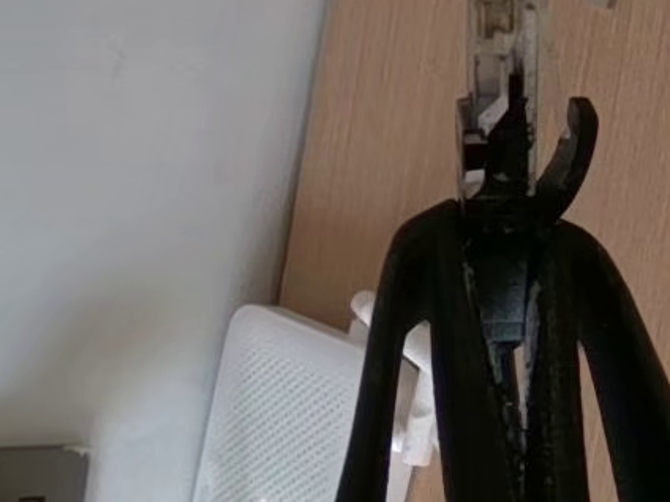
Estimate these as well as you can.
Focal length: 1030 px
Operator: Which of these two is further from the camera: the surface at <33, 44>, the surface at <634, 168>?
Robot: the surface at <33, 44>
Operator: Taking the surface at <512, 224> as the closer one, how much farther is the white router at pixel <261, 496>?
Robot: 0.394 m
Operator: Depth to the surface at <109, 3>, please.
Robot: 0.495 m
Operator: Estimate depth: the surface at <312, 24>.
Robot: 0.568 m
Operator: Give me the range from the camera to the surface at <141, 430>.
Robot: 0.533 m
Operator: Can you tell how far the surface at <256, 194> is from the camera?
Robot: 0.558 m
